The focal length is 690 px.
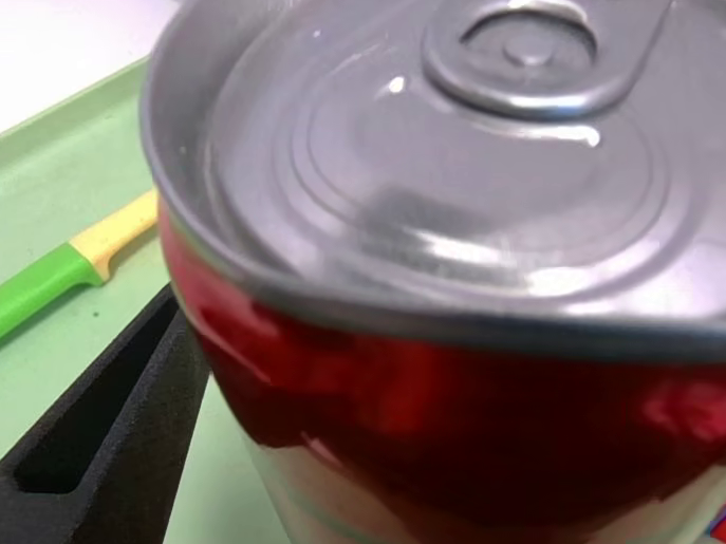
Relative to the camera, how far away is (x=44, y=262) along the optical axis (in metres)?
0.227

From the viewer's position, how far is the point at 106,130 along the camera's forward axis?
290mm

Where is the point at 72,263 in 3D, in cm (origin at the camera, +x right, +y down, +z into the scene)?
(-9.1, -0.2, 22.6)

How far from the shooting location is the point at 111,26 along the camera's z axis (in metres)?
0.346

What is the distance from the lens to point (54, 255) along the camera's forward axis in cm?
22.9

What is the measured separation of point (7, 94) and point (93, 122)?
0.173 ft

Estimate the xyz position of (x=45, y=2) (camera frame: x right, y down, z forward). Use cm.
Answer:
(-15.7, -13.4, 36.6)

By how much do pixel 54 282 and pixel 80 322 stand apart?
0.048ft

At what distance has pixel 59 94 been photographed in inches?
12.34

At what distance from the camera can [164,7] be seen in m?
0.356

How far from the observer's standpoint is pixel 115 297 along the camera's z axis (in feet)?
0.761

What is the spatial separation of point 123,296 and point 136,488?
6.22 inches

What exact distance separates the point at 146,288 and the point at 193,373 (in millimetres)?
136

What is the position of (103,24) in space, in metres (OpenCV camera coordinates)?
(-0.123, -0.118, 0.348)

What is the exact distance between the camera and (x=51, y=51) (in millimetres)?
336

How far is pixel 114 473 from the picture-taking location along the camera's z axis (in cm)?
7.8
